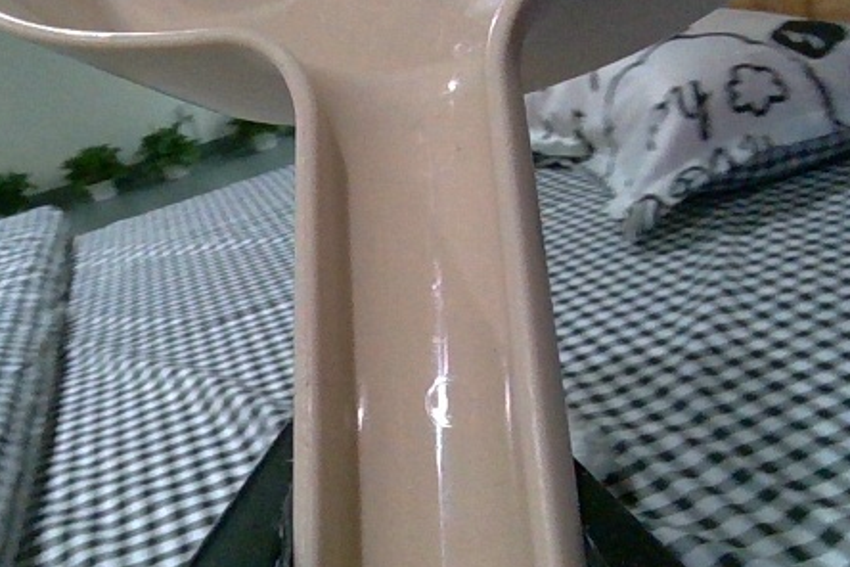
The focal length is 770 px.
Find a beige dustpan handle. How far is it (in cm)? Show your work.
Position in the image: (437, 533)
Opposite edges: (298, 388), (558, 385)
Size in the image = √((558 − 298)² + (388 − 385)²) = 260 px
Actual size ≈ 2.8 cm
Depth = focal length × actual size / size in the image = 770 × 2.8 / 260 = 8.3 cm
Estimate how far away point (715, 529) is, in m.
0.463
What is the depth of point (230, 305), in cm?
92.8
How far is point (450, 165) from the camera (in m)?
0.105
